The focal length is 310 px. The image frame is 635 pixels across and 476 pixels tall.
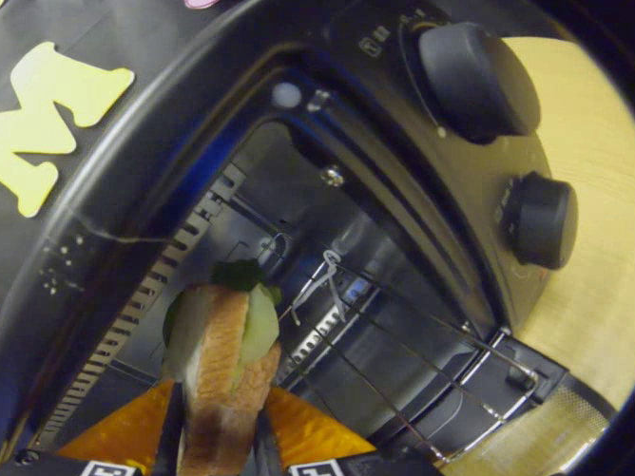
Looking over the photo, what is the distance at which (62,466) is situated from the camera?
3.4 cm

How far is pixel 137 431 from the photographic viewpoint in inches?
2.61

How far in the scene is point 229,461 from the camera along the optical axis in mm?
81

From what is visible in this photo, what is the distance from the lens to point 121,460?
0.163 feet

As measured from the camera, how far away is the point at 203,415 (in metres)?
0.082

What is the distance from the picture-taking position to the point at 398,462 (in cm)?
6.1

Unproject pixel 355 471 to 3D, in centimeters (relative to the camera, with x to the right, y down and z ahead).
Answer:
(1.8, 6.7, 5.6)

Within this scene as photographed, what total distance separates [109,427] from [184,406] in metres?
0.031

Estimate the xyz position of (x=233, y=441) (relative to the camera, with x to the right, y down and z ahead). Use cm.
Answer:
(-2.3, 8.3, 8.3)

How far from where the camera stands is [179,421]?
0.081 meters

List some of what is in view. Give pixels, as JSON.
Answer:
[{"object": "sandwich", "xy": [222, 363]}, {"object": "wire rack", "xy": [408, 363]}, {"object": "open toaster oven", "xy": [265, 78]}]

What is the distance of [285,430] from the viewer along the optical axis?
0.268 ft

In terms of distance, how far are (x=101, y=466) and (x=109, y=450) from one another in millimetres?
14
